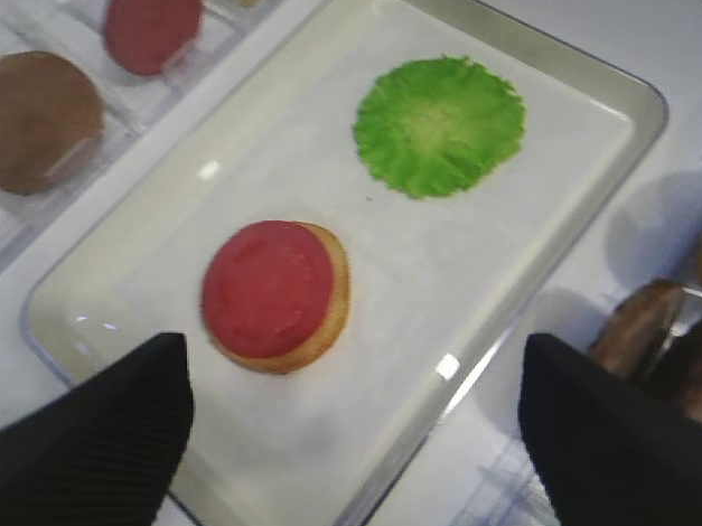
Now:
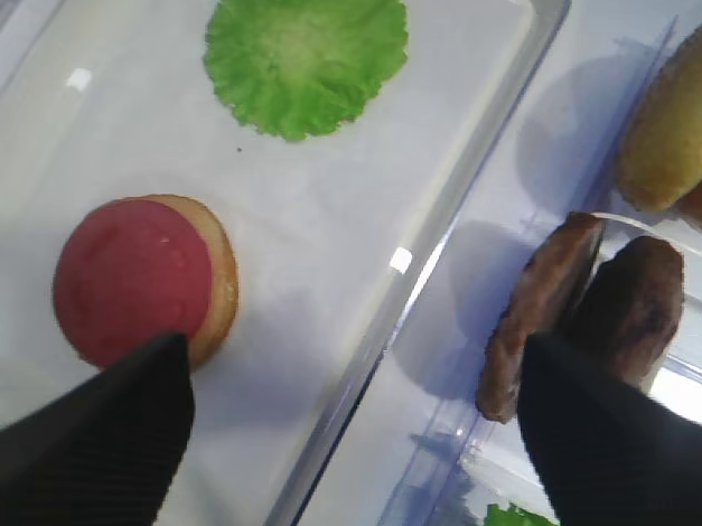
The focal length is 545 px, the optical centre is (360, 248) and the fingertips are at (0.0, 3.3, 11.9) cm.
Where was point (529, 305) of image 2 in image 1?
[616, 338]
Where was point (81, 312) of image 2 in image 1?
[222, 303]
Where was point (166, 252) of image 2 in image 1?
[299, 267]
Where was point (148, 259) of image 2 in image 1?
[284, 270]
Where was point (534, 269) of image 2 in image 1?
[623, 311]
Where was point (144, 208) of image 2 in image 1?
[289, 230]
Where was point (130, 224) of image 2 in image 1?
[275, 240]
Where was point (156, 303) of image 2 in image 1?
[284, 306]
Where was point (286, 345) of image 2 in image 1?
[380, 362]
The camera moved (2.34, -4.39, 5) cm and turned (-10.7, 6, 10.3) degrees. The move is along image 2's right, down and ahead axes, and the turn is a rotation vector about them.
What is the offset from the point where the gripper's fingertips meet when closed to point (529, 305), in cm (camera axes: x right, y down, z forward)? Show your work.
Match in image 1: (616, 338)
Lens distortion: small
With the camera's turn undone = (616, 338) rotated by (10.7, -6, -10.3) degrees = (551, 194)
Disparity in y = 194 - 305 = -111 px
Pixels from centre = 194 - 248 = -54 px
Depth = (focal length · move down - pixels from centre · move ahead) / disparity = (545 · (-4.39) - (-54) · 5) / (-111) = (-2392.55 - (-270)) / (-111) = -2122.55 / (-111) = 19.1 cm
Right of the camera = (x - centre x) · depth / focal length = (529 - 360) · 19.1 / 545 = 5.9 cm
Down from the camera = (y - centre y) · depth / focal length = (305 - 248) · 19.1 / 545 = 2.0 cm
Offset = (right, down, depth) - fingertips = (5.9, 2.0, 19.1) - (0.0, 3.3, 11.9) = (5.9, -1.3, 7.2) cm
Between the fingers? no
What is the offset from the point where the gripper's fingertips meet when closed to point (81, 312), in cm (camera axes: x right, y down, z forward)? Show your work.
Match in image 1: (222, 303)
Lens distortion: small
With the camera's turn undone = (222, 303) rotated by (10.7, -6, -10.3) degrees = (164, 231)
Disparity in x = 164 - 81 = 83 px
Pixels from centre = 164 - 360 = -196 px
Depth = (focal length · move right - pixels from centre · move ahead) / disparity = (545 · 2.34 - (-196) · 5) / 83 = (1275.3 - (-980)) / 83 = 2255.3 / 83 = 27.2 cm
Right of the camera = (x - centre x) · depth / focal length = (81 - 360) · 27.2 / 545 = -13.9 cm
Down from the camera = (y - centre y) · depth / focal length = (312 - 248) · 27.2 / 545 = 3.2 cm
Offset = (right, down, depth) - fingertips = (-13.9, 3.2, 27.2) - (0.0, 3.3, 11.9) = (-13.9, -0.1, 15.3) cm
Between the fingers? no
